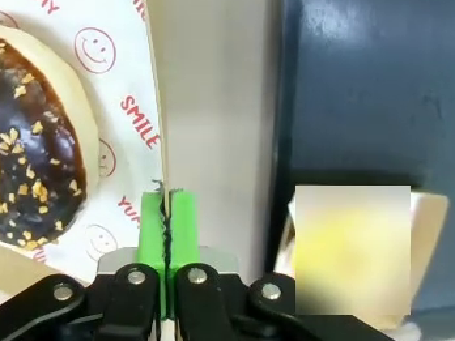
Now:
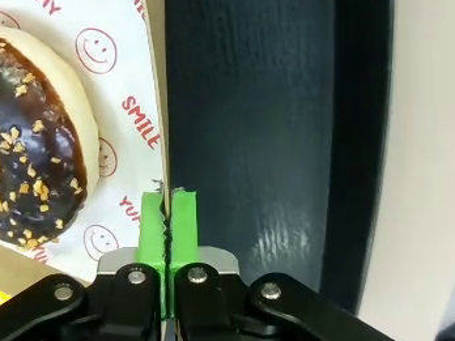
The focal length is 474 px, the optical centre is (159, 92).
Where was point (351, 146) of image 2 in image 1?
out of view
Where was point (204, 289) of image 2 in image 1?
on the gripper
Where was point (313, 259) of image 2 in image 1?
out of view
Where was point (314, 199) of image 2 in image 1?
out of view
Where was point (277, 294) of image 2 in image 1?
on the gripper
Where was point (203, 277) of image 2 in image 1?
on the gripper
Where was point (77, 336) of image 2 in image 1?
on the gripper
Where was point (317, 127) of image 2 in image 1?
out of view
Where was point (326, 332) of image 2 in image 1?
on the gripper
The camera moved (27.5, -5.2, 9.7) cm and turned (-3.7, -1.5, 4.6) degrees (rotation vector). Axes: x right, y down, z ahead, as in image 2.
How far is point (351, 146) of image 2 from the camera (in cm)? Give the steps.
Match in image 1: out of view, so can't triangulate
Depth by eye ≈ 21.0 cm
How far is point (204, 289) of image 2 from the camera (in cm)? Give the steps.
Match in image 1: it moves with the camera, so can't triangulate
Depth by eye ≈ 10.5 cm
